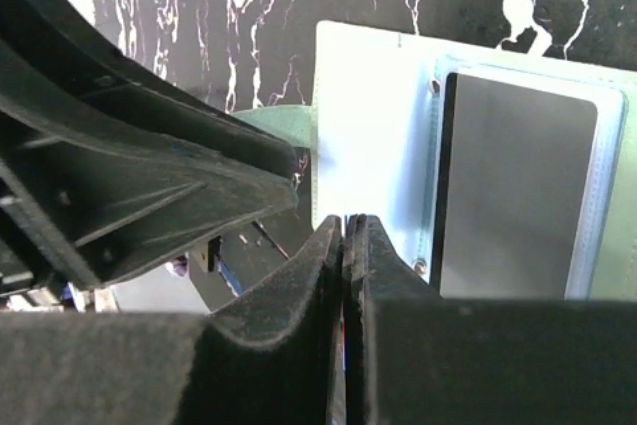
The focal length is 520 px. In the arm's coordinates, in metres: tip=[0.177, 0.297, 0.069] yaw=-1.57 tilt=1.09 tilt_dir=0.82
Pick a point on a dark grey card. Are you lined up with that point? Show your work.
Dark grey card: pixel (514, 187)
Where the gripper would land, going straight down: (461, 196)
Gap right in the picture ≈ 0.022 m
Gap up in the picture ≈ 0.009 m
Picture right, in the arm's axes = (cos(yaw), sin(yaw)) = (cos(-1.57), sin(-1.57)) = (0.001, -1.000)
Picture up, in the arm's axes = (-sin(yaw), cos(yaw)) = (1.000, 0.001)
Move = gap right · picture right + gap up · picture up = 0.022 · (0.001, -1.000) + 0.009 · (1.000, 0.001) = (0.009, -0.022) m
Goal = tip + move = (0.177, 0.297) + (0.009, -0.022) = (0.186, 0.275) m
Distance to move = √(0.009² + (-0.022)²) = 0.024 m
Lined up (within 0.02 m)? 0.024 ≥ 0.02, so no
